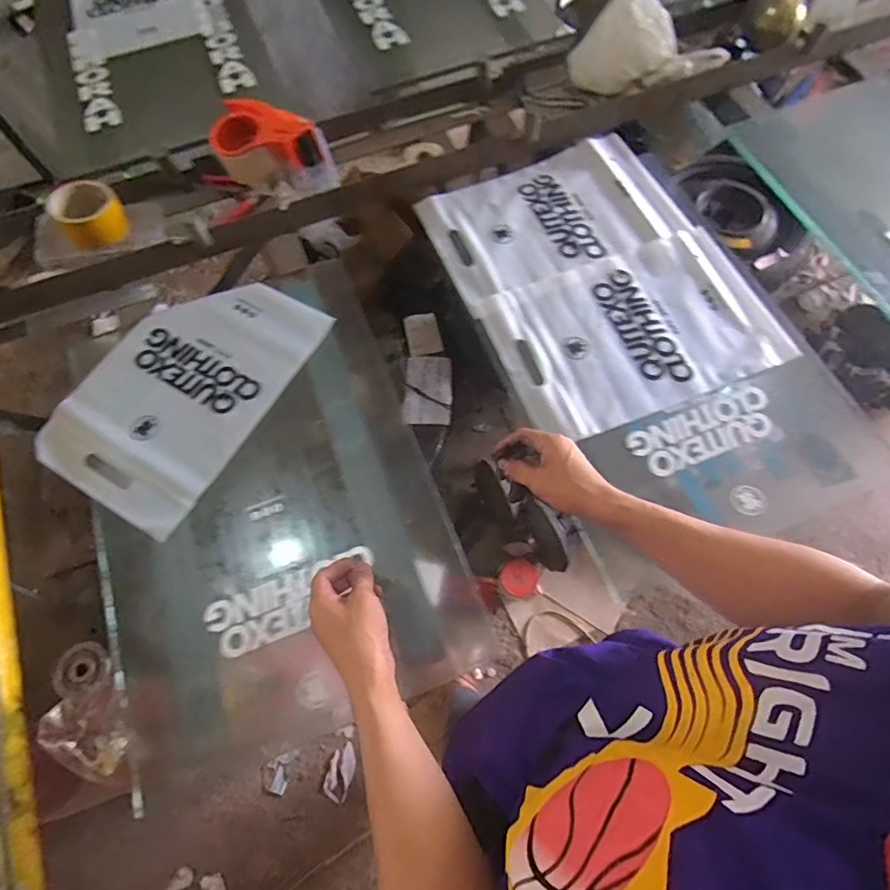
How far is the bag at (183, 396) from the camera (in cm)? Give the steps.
Edges: (265, 284), (96, 501)
Physical size: about 37.9 cm
Size in the image = sqrt((265 - 96)^2 + (501 - 284)^2) = 275 px
Focal length: about 490 px
Depth = focal length * physical size / size in the image = 490 * 37.9 / 275 = 67.5 cm
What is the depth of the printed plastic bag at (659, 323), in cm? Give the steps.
Edges: (509, 381), (758, 297)
Physical size: about 37.2 cm
Size in the image = sqrt((758 - 509)^2 + (381 - 297)^2) = 263 px
Depth = focal length * physical size / size in the image = 490 * 37.2 / 263 = 69.3 cm
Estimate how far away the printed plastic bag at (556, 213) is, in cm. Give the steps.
Edges: (438, 255), (657, 181)
Physical size: about 36.3 cm
Size in the image = sqrt((657 - 438)^2 + (255 - 181)^2) = 231 px
Depth = focal length * physical size / size in the image = 490 * 36.3 / 231 = 77.0 cm
